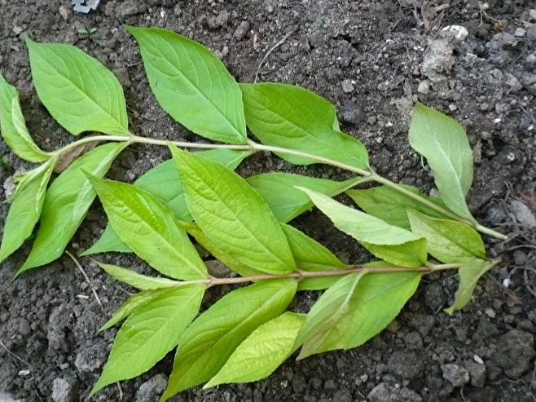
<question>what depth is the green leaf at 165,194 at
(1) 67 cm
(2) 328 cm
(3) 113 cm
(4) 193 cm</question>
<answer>(1) 67 cm</answer>
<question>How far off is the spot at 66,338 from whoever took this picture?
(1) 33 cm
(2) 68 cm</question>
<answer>(2) 68 cm</answer>
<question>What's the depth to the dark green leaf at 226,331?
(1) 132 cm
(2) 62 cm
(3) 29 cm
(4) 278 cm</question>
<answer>(2) 62 cm</answer>
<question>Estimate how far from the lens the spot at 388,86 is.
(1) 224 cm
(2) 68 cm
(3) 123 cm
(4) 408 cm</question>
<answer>(2) 68 cm</answer>
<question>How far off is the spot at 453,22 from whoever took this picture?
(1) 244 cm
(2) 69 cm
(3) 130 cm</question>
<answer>(2) 69 cm</answer>
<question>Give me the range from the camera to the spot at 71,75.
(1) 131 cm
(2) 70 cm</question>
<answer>(2) 70 cm</answer>
